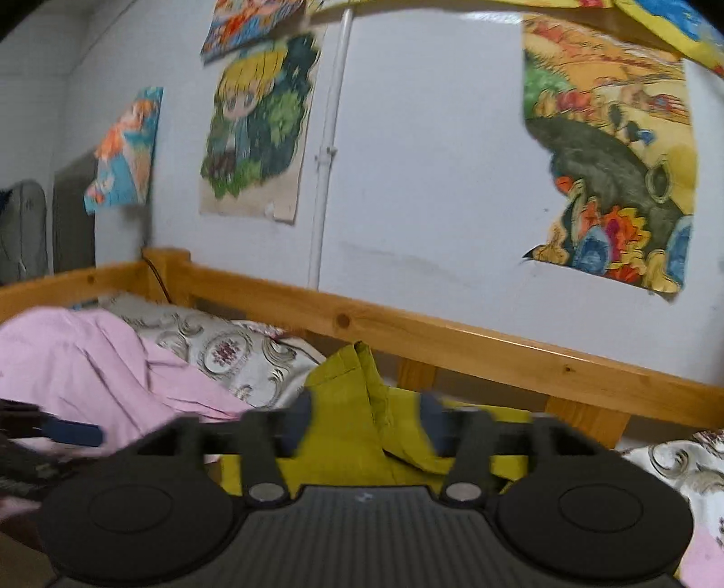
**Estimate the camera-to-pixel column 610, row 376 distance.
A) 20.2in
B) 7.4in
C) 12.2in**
C

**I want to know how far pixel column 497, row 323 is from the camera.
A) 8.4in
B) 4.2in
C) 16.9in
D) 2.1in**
C

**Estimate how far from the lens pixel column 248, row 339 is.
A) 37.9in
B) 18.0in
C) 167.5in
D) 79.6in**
B

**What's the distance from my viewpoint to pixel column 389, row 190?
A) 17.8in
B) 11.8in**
A

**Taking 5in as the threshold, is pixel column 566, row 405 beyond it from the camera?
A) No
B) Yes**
B

